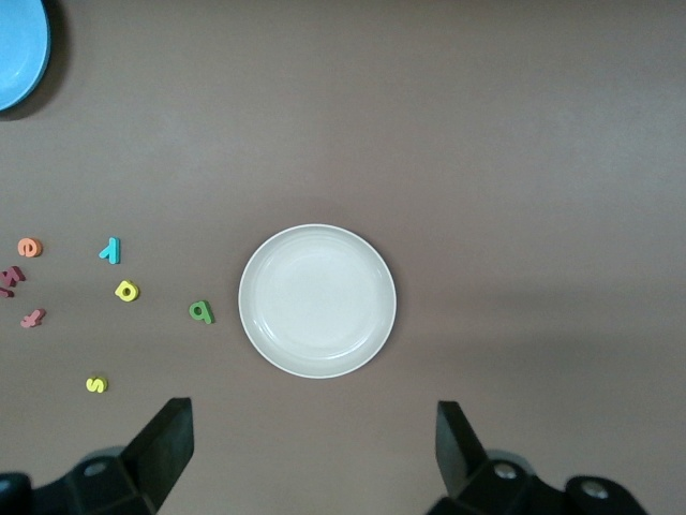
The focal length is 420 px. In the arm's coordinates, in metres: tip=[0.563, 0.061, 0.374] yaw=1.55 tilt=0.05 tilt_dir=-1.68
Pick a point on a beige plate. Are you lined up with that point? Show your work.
Beige plate: pixel (318, 302)
Spot straight below the gripper: (350, 273)
Offset right in the picture: about -0.041 m
Offset up in the picture: about -0.038 m
Picture right, in the arm's axes = (cos(yaw), sin(yaw)) = (cos(1.55), sin(1.55)) = (0.021, 1.000)
Picture up, in the arm's axes = (-sin(yaw), cos(yaw)) = (-1.000, 0.021)
Move = offset right * picture right + offset up * picture up = -0.041 * (0.021, 1.000) + (-0.038) * (-1.000, 0.021) = (0.037, -0.042) m
New position = tip + move = (0.563, 0.061) + (0.037, -0.042) = (0.600, 0.019) m
Length of the move = sqrt(0.037^2 + (-0.042)^2) = 0.056 m
Lined up (within 0.02 m)? 0.056 >= 0.02, so no
